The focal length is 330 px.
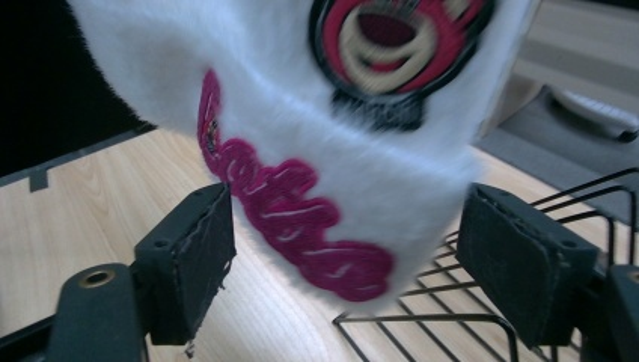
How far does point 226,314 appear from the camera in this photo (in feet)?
1.021

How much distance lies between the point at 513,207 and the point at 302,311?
269 millimetres

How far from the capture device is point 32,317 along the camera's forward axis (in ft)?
1.012

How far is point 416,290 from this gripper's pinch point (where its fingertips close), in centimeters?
25.5

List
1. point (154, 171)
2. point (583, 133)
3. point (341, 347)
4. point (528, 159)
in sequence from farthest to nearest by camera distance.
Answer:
point (583, 133)
point (528, 159)
point (154, 171)
point (341, 347)

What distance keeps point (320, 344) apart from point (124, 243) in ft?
0.808

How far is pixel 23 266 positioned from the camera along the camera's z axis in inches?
13.70

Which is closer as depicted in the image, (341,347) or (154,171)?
(341,347)

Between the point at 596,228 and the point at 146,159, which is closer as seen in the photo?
the point at 596,228

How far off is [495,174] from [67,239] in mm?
545

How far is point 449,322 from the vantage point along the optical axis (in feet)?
1.004

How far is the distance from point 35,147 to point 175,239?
78.1 centimetres

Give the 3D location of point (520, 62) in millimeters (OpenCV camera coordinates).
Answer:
(771, -451, 1243)

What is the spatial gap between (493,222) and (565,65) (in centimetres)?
139.1

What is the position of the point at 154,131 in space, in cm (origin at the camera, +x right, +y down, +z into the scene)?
(-26.4, -7.8, 52.4)

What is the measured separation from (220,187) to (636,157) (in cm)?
187.0

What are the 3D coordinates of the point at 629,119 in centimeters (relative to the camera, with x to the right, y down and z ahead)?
(134.5, -26.3, 141.2)

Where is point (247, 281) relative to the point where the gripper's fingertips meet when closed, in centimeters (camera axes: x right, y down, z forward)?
(-8.2, 9.7, 22.5)

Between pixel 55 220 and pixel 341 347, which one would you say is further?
pixel 55 220

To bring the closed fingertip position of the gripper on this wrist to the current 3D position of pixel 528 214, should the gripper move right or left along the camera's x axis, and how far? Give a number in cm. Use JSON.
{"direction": "right", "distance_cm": 4.1}

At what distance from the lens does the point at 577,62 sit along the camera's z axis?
1105 millimetres

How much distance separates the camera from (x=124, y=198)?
0.420 m

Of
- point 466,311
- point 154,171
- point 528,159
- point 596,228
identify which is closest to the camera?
point 466,311

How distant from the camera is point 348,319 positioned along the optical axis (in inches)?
12.04

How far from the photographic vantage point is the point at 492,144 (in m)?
1.452

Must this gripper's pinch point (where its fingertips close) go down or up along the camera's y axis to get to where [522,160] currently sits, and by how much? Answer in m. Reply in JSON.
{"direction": "up", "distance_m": 0.090}

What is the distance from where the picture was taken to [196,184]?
438 mm
